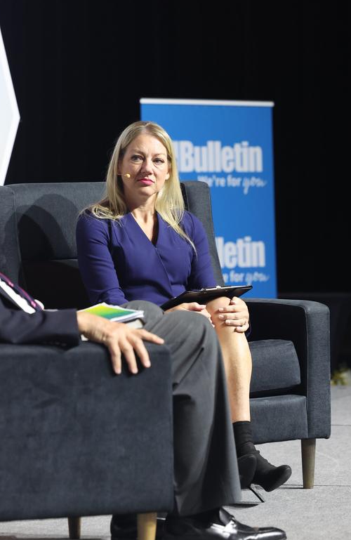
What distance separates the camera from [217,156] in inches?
434

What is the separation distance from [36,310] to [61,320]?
44 cm

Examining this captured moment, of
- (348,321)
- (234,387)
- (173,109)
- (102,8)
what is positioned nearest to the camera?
(234,387)

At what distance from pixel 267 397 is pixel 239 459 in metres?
0.67

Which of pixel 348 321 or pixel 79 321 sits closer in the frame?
pixel 79 321

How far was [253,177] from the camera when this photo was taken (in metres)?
11.2

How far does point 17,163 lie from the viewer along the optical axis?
11371mm

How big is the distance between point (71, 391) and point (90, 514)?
0.25m

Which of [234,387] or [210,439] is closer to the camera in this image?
[210,439]

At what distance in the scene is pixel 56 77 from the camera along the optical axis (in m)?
12.0

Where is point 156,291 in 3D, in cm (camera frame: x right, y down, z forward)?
(-6, 6, 672)

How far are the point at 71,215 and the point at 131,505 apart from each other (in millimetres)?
2833

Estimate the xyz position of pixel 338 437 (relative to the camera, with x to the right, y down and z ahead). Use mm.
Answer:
(614, 632, 8533)

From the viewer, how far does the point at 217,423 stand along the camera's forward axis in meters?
4.81

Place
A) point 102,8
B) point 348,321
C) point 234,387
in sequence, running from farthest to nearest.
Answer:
point 348,321 > point 102,8 > point 234,387

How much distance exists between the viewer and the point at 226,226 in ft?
36.1

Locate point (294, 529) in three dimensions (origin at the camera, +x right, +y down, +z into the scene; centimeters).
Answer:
(29, 64, 553)

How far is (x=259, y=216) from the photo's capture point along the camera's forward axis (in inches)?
439

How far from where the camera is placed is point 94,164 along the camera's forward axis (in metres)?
12.6

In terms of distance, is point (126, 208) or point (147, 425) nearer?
point (147, 425)

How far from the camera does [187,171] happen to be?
1082cm

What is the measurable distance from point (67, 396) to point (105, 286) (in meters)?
2.03

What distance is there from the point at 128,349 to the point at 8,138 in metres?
5.68
